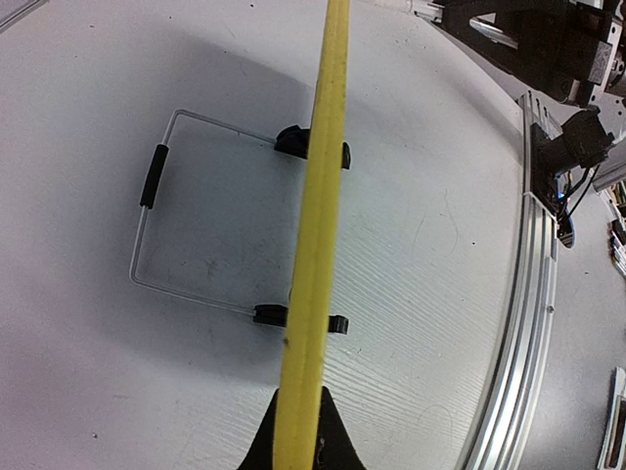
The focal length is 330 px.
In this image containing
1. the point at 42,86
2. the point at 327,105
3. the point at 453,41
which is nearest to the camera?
the point at 327,105

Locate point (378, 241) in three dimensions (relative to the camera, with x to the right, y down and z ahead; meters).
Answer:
(0.070, 0.012, 0.313)

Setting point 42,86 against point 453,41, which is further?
point 453,41

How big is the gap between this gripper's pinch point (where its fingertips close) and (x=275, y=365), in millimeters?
157

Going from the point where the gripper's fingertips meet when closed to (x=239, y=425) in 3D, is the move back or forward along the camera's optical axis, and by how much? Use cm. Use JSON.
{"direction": "forward", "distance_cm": 12.0}

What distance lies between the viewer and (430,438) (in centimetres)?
26.4

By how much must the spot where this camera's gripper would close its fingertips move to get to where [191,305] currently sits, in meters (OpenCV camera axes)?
(-0.084, 0.005, 0.139)

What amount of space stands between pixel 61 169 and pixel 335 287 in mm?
256

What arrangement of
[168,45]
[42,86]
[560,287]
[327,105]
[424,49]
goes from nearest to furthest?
[327,105] < [42,86] < [168,45] < [560,287] < [424,49]

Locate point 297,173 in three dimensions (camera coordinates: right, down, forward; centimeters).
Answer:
(-0.6, -5.1, 30.5)

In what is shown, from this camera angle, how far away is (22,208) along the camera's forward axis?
201 millimetres

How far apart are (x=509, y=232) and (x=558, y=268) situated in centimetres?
13.4

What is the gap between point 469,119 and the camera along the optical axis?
46.0 cm

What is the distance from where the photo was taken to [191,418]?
0.204 metres

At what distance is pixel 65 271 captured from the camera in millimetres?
203

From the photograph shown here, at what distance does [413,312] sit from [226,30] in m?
0.373

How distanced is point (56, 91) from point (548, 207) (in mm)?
687

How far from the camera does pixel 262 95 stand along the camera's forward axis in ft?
1.057

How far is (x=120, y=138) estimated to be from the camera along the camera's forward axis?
0.252 meters

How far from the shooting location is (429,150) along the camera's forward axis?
0.391 m

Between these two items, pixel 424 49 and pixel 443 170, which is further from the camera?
pixel 424 49

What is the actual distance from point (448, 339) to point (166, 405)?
0.879 ft

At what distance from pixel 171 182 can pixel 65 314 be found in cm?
13.5

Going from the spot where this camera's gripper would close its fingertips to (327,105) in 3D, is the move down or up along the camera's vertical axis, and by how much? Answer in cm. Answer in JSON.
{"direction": "up", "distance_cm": 7.6}

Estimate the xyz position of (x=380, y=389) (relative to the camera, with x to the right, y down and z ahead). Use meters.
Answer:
(0.066, 0.140, 0.263)

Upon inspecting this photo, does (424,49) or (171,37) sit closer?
(171,37)

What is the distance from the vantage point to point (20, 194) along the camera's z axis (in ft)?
0.664
